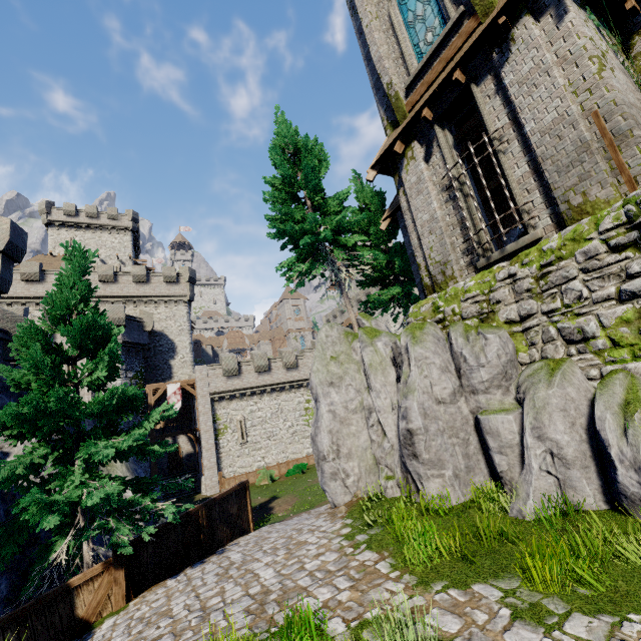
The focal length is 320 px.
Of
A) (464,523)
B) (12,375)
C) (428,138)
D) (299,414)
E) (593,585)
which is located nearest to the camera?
(593,585)

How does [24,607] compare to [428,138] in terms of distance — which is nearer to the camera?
[24,607]

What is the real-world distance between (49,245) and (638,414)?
2260 inches

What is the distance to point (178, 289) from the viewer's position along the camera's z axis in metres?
36.5

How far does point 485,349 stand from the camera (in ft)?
23.9

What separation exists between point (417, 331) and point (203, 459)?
2496 cm

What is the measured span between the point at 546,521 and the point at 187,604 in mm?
6367

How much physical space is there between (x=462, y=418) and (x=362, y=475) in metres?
3.59

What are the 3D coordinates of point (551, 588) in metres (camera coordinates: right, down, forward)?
(2.68, 3.12, 3.73)

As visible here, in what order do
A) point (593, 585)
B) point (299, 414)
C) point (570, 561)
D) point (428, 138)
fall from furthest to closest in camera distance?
1. point (299, 414)
2. point (428, 138)
3. point (570, 561)
4. point (593, 585)

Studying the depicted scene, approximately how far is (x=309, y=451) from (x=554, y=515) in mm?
28773

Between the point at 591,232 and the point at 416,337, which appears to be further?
the point at 416,337

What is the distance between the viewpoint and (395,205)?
52.0 feet

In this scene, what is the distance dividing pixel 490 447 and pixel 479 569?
103 inches

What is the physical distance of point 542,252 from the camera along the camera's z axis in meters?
7.38

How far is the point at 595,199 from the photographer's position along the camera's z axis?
6625mm

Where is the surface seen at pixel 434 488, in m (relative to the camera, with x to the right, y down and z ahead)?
(2.41, 3.55, 6.78)

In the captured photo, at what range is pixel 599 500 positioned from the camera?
5.09 metres

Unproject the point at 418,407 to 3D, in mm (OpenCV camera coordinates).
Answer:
(2208, 1959, 7246)

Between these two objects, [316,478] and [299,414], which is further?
[299,414]

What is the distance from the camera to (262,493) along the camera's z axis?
2373 centimetres

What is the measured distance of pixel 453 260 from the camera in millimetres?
9703

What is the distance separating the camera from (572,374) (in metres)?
6.21
